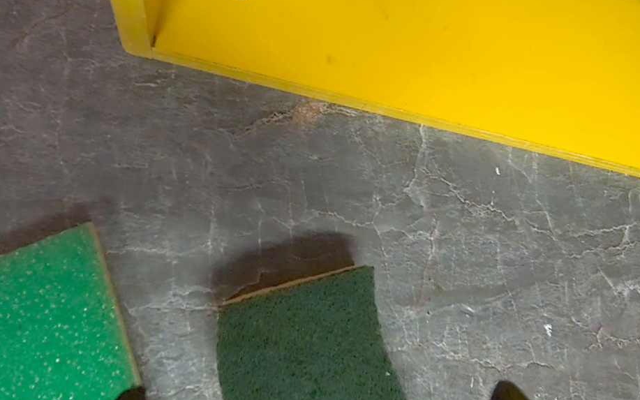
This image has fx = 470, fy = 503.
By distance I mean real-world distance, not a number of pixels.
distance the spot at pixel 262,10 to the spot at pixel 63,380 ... 15.7 cm
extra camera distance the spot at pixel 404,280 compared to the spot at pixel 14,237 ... 4.6 cm
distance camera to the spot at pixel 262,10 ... 20.8 cm
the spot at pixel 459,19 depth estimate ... 23.8 cm
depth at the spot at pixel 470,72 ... 23.8 cm
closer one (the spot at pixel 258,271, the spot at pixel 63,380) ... The spot at pixel 63,380
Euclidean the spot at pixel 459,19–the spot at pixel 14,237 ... 22.3 cm
